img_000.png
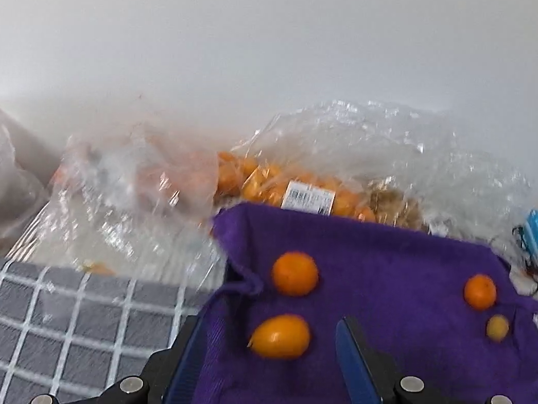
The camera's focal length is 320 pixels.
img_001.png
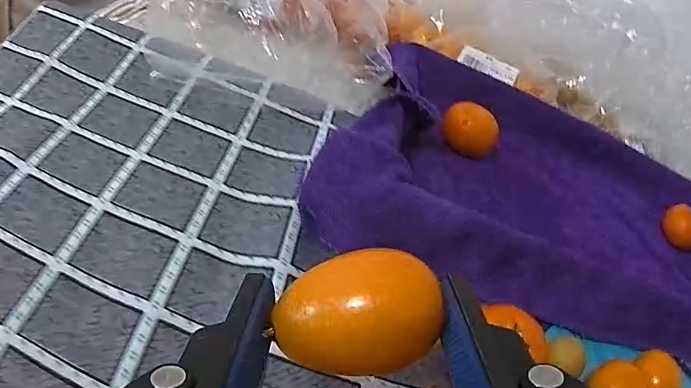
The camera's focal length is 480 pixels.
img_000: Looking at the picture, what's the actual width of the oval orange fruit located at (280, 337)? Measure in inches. 1.7
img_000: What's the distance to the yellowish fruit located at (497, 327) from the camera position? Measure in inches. 10.2
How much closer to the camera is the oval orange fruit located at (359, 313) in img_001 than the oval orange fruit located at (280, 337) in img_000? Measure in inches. 4.4
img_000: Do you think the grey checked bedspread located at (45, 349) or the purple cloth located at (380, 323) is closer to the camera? grey checked bedspread
